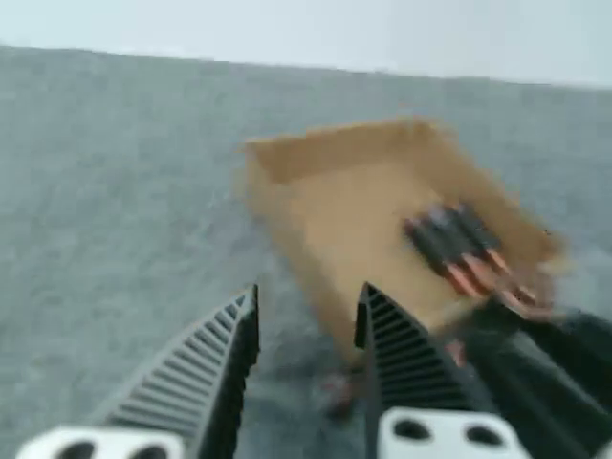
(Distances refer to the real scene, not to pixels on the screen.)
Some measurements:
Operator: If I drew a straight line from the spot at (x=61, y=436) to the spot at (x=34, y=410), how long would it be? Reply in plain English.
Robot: Best guess: 14.9 centimeters.
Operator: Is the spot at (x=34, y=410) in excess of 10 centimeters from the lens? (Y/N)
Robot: Y
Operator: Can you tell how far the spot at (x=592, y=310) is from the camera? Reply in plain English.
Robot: Around 26.6 centimeters.
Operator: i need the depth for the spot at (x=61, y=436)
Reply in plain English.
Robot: It's 6.9 centimeters away.
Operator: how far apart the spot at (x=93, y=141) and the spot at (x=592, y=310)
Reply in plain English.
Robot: Estimated: 34.8 centimeters.
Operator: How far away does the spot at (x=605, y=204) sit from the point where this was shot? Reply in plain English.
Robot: Its depth is about 33.5 centimeters.
